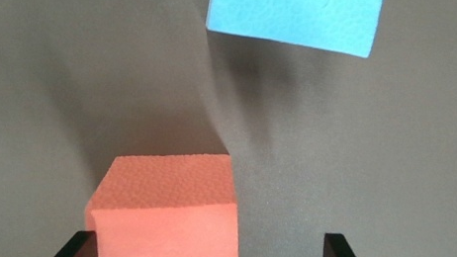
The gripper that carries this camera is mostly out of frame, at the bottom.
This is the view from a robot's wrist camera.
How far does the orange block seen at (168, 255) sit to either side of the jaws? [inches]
left 0.6
